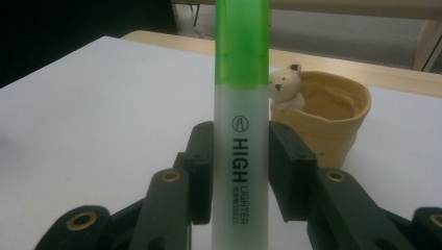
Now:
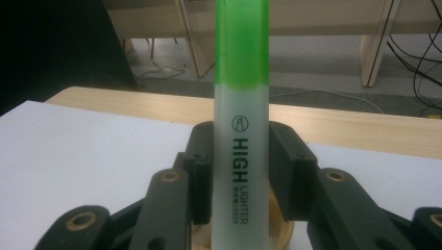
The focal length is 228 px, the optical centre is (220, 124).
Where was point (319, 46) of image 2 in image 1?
[370, 31]
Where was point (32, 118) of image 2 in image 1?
[111, 48]
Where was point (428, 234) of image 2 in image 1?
on the gripper
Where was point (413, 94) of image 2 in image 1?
out of view
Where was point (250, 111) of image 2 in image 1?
moved
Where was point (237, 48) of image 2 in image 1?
moved
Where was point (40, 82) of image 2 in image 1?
[100, 31]
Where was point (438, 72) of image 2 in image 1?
out of view
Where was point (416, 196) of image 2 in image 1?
out of view
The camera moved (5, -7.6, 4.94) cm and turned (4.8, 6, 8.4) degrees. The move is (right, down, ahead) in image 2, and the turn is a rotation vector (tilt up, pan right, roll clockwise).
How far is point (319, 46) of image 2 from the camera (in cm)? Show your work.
Match in image 1: (370, 31)
Lens distortion: small
Corrected for the turn = (370, 31) rotated by (-4.8, -6, -8.4) degrees = (322, 40)
Disparity in y = 40 - 46 = -6 px, too small to triangulate
Depth ≈ 185.9 cm
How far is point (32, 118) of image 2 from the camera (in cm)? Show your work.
Match in image 1: (111, 48)
Lens distortion: small
Corrected for the turn = (111, 48) rotated by (-4.8, -6, -8.4) degrees = (74, 84)
Disparity in x = 74 - 32 = 42 px
Pixels from centre = 74 - 220 = -146 px
Depth = (focal length × move right - pixels from centre × move ahead) / disparity = (228 × 5 - (-146) × 4.94) / 42 = (1140 - (-721.24)) / 42 = 1861.24 / 42 = 44.3 cm
